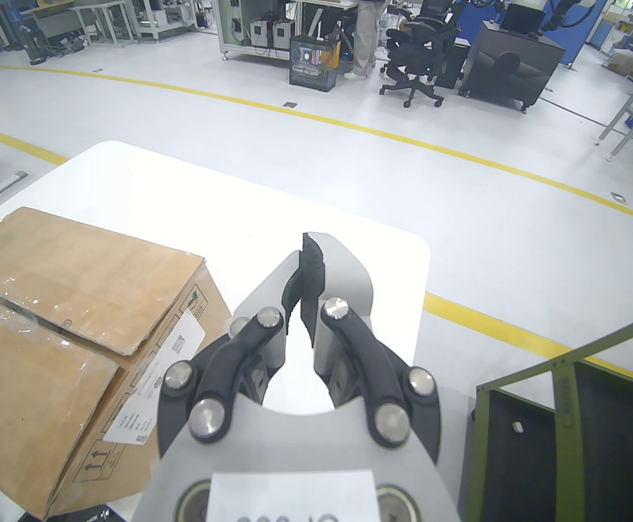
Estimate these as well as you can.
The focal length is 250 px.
Checking the spot at pixel (336, 149) against the spot at pixel (100, 81), the one with less depth is the spot at pixel (336, 149).
The spot at pixel (147, 84) and the spot at pixel (336, 149) sit about 2.37 m from each other.
The spot at pixel (91, 19) appears at a camera distance of 3.21 m.
